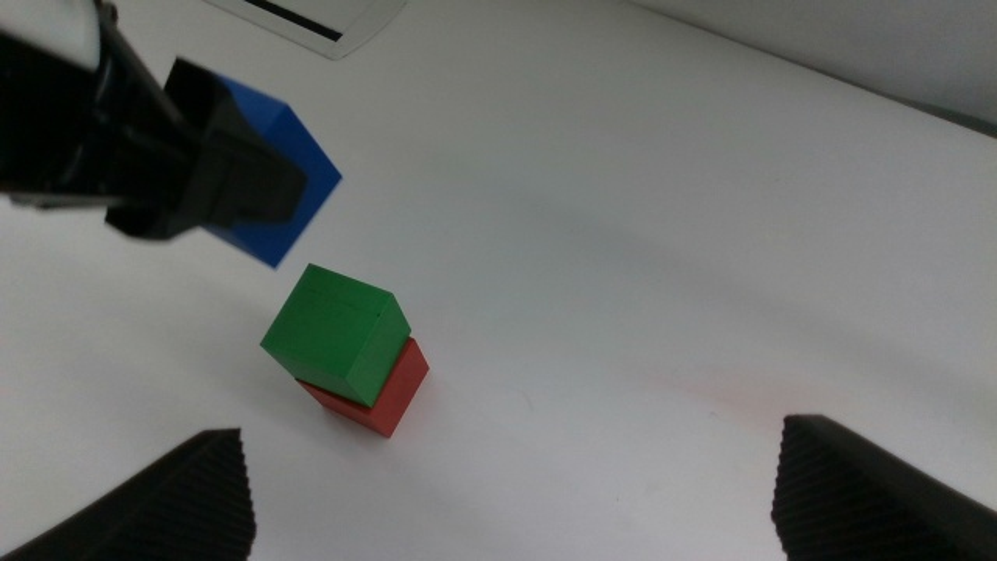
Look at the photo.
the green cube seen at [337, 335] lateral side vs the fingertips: Left
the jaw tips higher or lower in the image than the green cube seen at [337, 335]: Lower
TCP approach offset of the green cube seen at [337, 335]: 20.9 cm
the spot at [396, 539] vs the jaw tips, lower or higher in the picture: Lower
